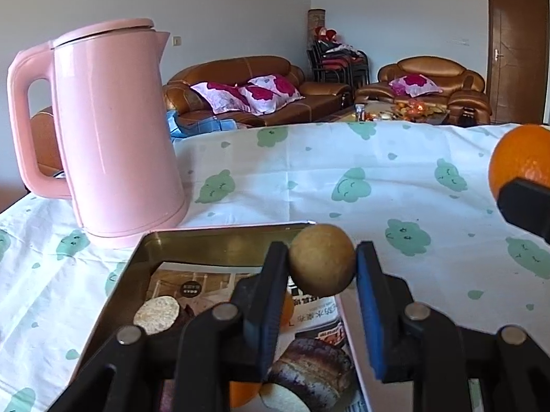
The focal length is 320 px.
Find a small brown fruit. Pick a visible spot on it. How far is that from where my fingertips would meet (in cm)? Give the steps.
Where the fingertips would meet: pixel (320, 253), depth ≈ 13.1 cm
Small brown fruit: pixel (323, 257), depth ≈ 10.5 cm
Forward = object depth - fingertip depth = 10.5 - 13.1 = -2.6 cm
Right of the fingertips ≈ 0.1 cm
Down from the fingertips ≈ -0.6 cm
Straight-line distance = sqrt(forward^2 + right^2 + down^2) = sqrt((-2.6)^2 + 0.1^2 + (-0.6)^2) = 2.7 cm
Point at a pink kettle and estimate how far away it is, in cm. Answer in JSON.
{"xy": [122, 184], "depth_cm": 27.8}
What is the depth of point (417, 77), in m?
3.435
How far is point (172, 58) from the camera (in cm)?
254.0
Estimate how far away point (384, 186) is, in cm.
40.2
